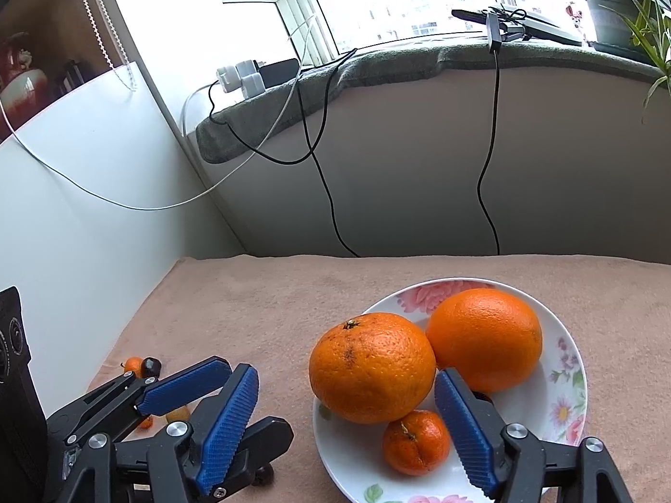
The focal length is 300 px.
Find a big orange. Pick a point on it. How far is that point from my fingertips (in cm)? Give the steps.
Where the fingertips would meet: at (346, 375), depth: about 12.9 cm
Big orange: at (372, 366), depth: about 13.8 cm
Forward = object depth - fingertip depth = 13.8 - 12.9 = 0.9 cm
Right of the fingertips: about 1.2 cm
Down from the fingertips: about -0.2 cm
Straight-line distance = sqrt(forward^2 + right^2 + down^2) = sqrt(0.9^2 + 1.2^2 + (-0.2)^2) = 1.5 cm
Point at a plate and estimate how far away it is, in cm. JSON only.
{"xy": [437, 502], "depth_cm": 12.7}
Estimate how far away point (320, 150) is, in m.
0.375
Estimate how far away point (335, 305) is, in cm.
28.3
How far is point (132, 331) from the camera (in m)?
0.376
